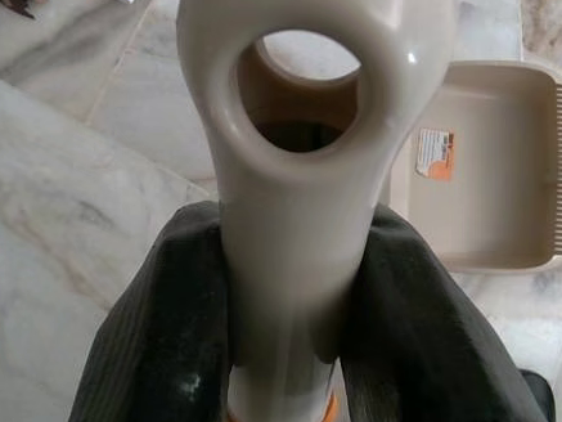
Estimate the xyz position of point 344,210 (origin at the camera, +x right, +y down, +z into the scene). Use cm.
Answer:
(0.7, 0.0, 6.2)

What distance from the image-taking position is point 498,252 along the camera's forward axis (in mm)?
665

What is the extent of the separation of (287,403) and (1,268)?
26.48 inches

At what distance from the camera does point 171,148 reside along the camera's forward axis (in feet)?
2.226

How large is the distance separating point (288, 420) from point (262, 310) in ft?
0.108

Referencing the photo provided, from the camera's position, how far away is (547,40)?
730 mm

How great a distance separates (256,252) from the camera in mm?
67

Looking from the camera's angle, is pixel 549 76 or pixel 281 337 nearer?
pixel 281 337

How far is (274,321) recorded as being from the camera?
75mm

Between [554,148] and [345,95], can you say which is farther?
[554,148]

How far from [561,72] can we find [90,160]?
645mm

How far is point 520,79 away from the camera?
2.152 feet

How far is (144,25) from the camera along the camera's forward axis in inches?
26.92

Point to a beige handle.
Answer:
(309, 112)

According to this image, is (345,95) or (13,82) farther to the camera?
(13,82)

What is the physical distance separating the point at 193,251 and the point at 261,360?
2.5 cm

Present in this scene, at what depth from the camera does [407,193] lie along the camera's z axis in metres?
0.665

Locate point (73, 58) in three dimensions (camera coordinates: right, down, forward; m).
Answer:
(-0.279, -0.205, 0.675)
